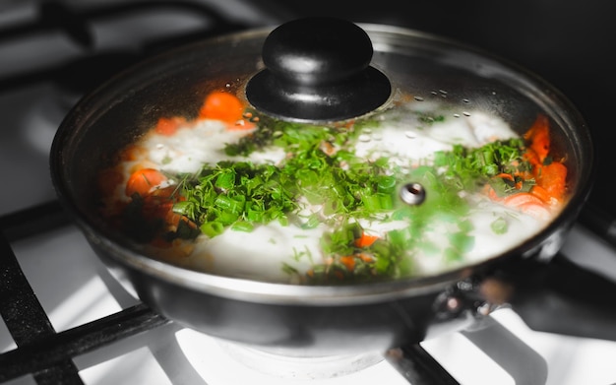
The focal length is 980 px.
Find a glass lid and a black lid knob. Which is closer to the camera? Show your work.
Glass lid: at (326, 158), depth ≈ 49.6 cm
Black lid knob: at (318, 72), depth ≈ 44.1 cm
Comparison: 44.1 < 49.6
Answer: black lid knob
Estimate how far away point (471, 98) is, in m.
0.512
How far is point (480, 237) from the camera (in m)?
0.443
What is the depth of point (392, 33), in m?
0.551
